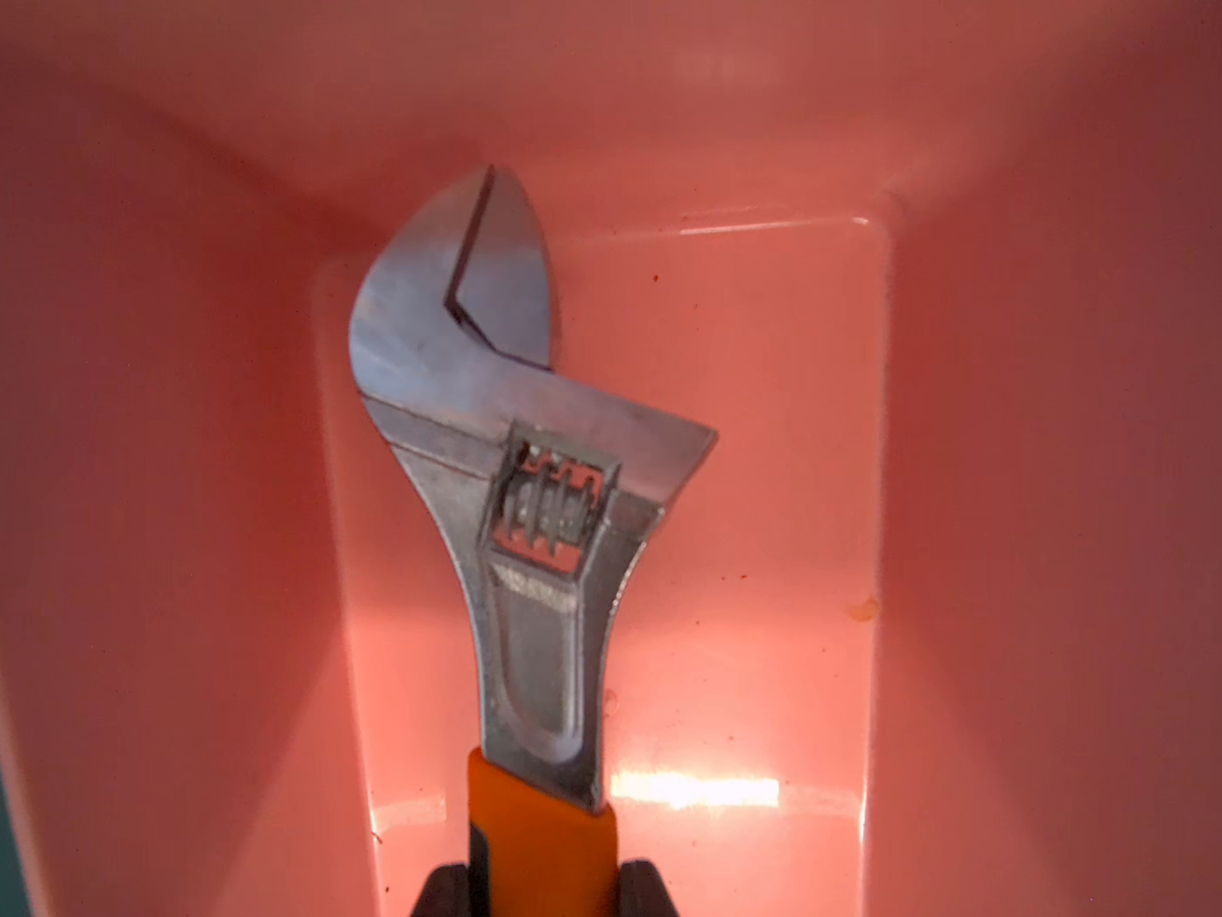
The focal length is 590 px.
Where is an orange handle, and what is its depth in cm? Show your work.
Position in the image: (545, 849)
Opposite edges: (472, 887), (616, 884)
Size in the image = √((616 - 472)² + (887 - 884)²) = 144 px
True size ≈ 1.9 cm
Depth = focal length · true size / size in the image = 590 · 1.9 / 144 = 7.8 cm
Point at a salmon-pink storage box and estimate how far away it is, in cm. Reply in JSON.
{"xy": [983, 236], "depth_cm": 10.0}
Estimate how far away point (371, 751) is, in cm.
15.9
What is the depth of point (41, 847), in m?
0.08
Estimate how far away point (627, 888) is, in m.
0.08
